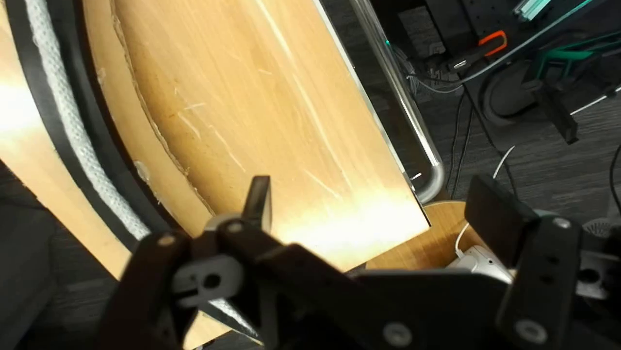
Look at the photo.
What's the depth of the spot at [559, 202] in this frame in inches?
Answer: 52.7 inches.
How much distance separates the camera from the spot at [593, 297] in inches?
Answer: 4.6 inches.
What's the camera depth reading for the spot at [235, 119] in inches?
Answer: 18.5 inches.
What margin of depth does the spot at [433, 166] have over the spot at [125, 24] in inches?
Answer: 3.4 inches.
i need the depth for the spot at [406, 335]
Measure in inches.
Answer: 2.6 inches.
